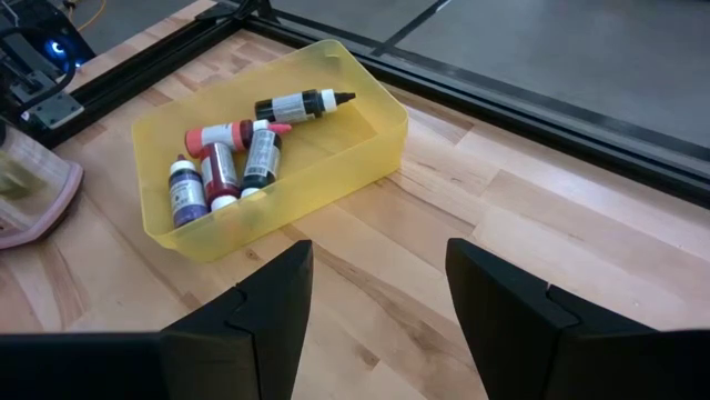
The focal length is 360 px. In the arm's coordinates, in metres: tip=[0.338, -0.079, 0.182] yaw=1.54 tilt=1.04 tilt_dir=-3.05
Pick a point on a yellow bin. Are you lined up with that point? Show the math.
Yellow bin: pixel (351, 156)
Where the gripper would land, going straight down: (421, 387)
Gap right in the image ≈ -0.040 m
Gap up in the image ≈ 0.180 m
Image right, in the arm's axes = (cos(yaw), sin(yaw)) = (cos(1.54), sin(1.54)) = (0.031, 1.000)
Image up, in the arm's axes = (-sin(yaw), cos(yaw)) = (-1.000, 0.031)
Move = gap right · image right + gap up · image up = -0.040 · (0.031, 1.000) + 0.180 · (-1.000, 0.031) = (-0.181, -0.034) m
Goal = tip + move = (0.338, -0.079) + (-0.181, -0.034) = (0.157, -0.113) m
Length of the move = √((-0.181)² + (-0.034)²) = 0.184 m
Lined up (within 0.02 m)? 0.184 ≥ 0.02, so no
